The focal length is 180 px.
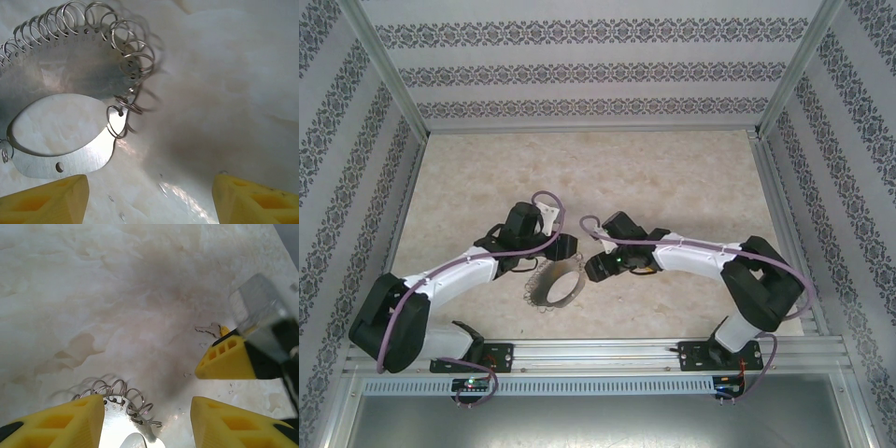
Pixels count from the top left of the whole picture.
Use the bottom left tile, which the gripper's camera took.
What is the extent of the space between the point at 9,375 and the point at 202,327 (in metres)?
0.226

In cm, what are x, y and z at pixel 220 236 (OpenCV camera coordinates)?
(14.2, -19.2, 34.6)

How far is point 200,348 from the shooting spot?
24.8 centimetres

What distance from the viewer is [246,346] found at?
165 millimetres

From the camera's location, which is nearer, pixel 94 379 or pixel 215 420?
pixel 215 420

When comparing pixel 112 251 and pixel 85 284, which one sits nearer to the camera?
pixel 85 284

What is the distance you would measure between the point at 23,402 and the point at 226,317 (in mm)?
282

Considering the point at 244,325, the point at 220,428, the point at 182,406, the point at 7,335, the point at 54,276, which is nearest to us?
the point at 220,428

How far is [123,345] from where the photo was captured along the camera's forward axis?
0.651 ft

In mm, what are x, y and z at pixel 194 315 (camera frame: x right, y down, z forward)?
(67, -31, 259)

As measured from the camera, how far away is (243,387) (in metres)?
0.268

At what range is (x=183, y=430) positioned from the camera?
0.673 ft

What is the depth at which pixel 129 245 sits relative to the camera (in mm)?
237

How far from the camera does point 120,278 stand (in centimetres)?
21.8

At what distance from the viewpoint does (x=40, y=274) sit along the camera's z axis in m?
0.176

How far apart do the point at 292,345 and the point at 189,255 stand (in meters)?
0.240

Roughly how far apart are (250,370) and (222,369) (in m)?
0.028

